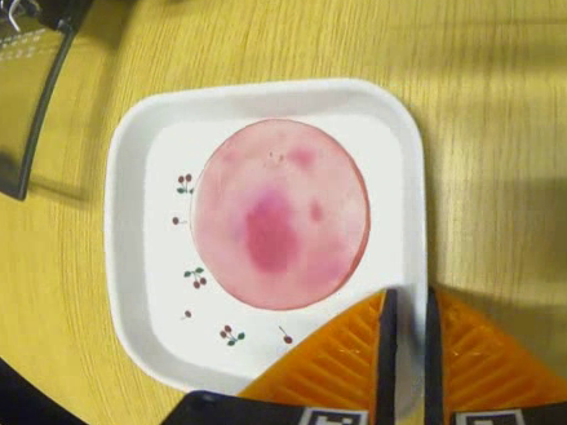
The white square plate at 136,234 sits 7.9 inches from the camera.
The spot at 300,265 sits 6.4 inches from the camera.
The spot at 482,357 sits 3.9 inches from the camera.
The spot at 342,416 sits 3.1 inches from the camera.
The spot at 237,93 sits 6.5 inches from the camera.
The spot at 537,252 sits 5.0 inches from the camera.
